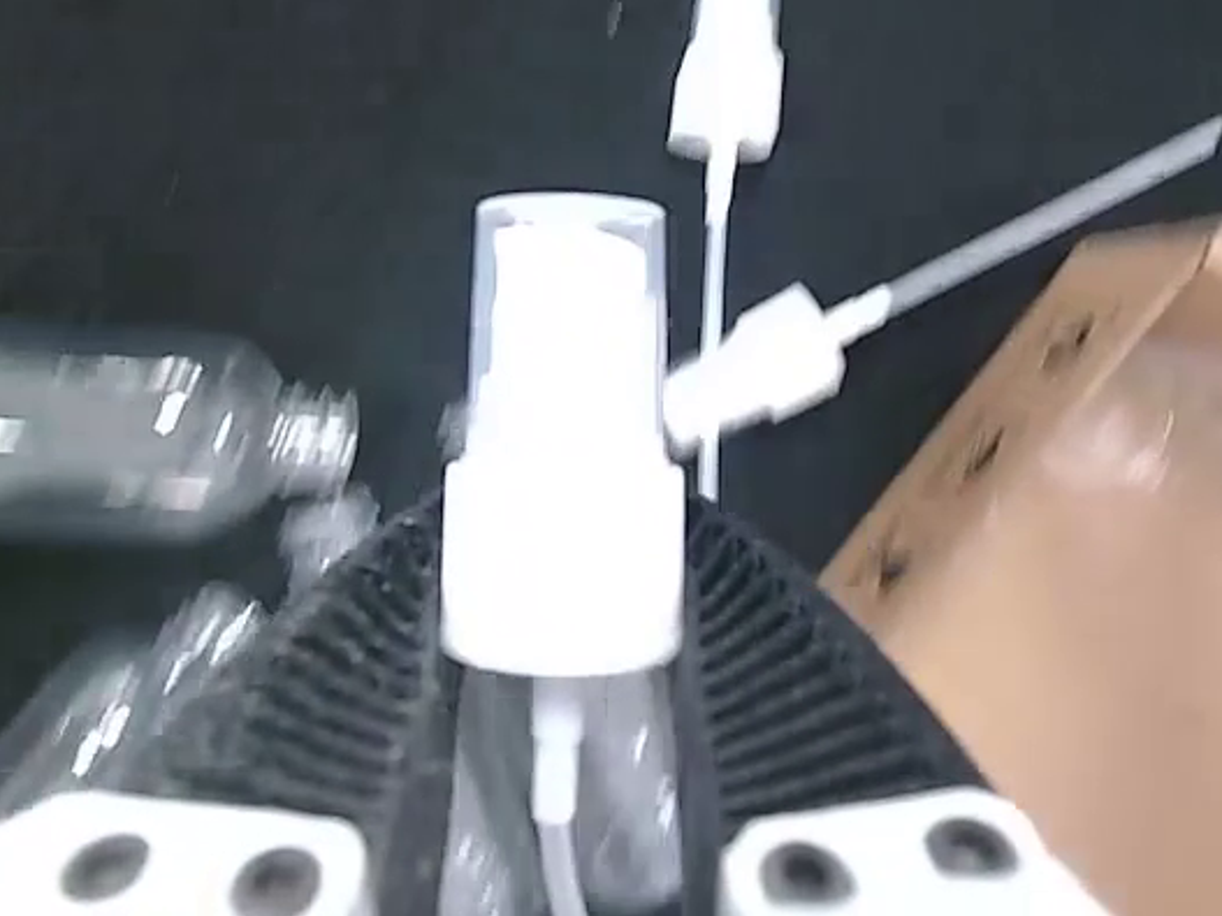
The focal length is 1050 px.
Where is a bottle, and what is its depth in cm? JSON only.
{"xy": [45, 432], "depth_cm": 21.6}
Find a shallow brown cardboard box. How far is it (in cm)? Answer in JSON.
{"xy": [1162, 682], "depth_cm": 26.5}
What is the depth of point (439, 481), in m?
0.243
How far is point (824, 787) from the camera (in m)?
0.084
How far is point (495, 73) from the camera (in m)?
0.235
